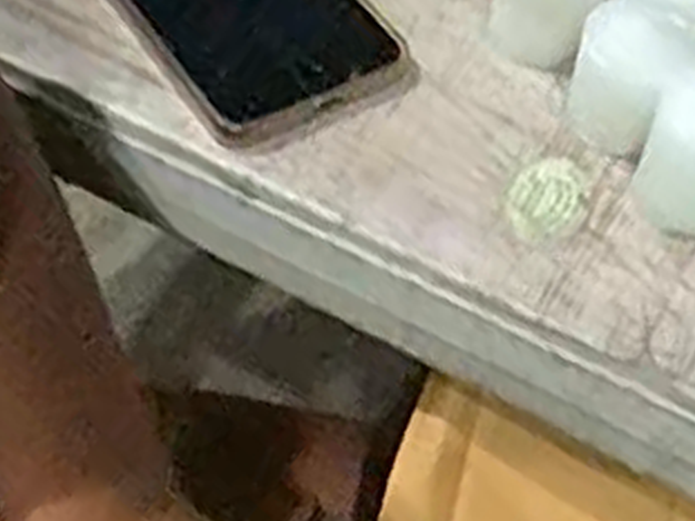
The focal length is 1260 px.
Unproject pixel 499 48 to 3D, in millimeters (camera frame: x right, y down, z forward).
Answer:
(55, -77, 463)

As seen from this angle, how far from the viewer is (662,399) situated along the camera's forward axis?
39.1cm

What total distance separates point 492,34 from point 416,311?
0.114 meters

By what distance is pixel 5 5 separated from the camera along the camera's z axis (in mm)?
448

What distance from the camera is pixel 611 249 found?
0.416 metres

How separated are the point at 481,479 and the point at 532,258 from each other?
0.100m

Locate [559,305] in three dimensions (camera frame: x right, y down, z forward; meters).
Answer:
(0.066, 0.014, 0.400)

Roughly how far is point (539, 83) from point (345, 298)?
105 millimetres

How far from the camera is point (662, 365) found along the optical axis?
392 millimetres

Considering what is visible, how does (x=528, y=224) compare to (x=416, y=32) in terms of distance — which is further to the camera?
(x=416, y=32)

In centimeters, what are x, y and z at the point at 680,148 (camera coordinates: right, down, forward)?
(10.6, -3.6, 41.2)

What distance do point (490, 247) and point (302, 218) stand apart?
0.203ft

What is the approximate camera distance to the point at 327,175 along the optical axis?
42.1 centimetres

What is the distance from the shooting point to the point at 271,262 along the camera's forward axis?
435 millimetres

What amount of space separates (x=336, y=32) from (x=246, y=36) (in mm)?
31

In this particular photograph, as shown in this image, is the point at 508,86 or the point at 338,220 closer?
the point at 338,220

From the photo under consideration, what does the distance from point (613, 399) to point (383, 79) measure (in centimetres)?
13.3

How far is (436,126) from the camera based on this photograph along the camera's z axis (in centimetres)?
44.3

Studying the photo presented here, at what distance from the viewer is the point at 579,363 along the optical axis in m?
0.398

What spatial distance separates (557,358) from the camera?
0.400 m

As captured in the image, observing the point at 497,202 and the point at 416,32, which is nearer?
the point at 497,202
